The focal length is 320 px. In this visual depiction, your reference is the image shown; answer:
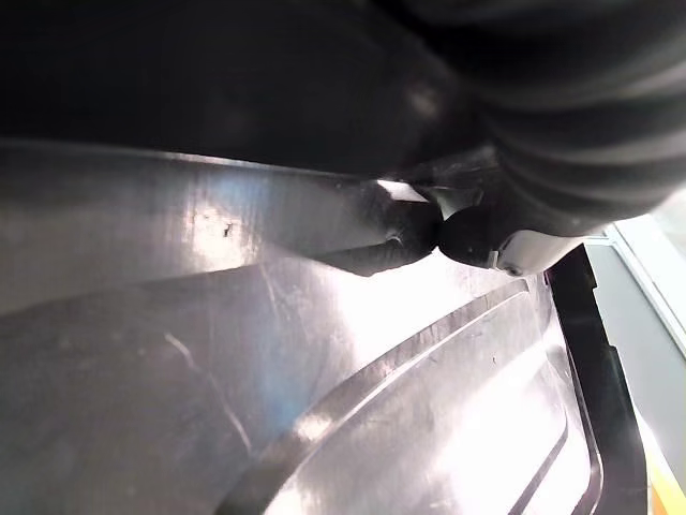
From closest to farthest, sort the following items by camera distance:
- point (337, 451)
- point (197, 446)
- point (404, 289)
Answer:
point (197, 446) < point (337, 451) < point (404, 289)

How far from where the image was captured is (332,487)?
8.8cm

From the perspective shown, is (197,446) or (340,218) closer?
(197,446)

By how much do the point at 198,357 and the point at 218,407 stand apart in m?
0.012

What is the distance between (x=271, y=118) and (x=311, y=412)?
73 millimetres

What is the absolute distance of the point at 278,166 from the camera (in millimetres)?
83

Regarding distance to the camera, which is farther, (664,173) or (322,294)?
(322,294)

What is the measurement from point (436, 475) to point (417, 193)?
0.328 ft

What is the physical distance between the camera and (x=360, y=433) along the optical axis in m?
0.097

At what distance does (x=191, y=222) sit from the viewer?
71 millimetres

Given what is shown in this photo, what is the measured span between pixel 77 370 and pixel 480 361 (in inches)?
5.38

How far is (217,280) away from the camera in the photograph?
2.91 inches

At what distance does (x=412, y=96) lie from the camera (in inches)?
2.56

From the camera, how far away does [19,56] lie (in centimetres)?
4.3

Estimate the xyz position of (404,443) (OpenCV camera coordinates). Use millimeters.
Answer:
(17, 58, 107)

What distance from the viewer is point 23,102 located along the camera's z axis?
0.049 m

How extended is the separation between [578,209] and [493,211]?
3.5cm

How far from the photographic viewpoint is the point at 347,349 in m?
0.096

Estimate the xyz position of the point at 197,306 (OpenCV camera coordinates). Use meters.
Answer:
(-0.034, 0.008, 0.071)

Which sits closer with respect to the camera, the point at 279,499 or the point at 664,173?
the point at 664,173

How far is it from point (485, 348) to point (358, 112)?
11.9 cm

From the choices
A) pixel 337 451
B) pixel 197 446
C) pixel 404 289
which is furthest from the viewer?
pixel 404 289

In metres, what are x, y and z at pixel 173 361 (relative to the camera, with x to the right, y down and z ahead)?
(-0.037, 0.019, 0.067)
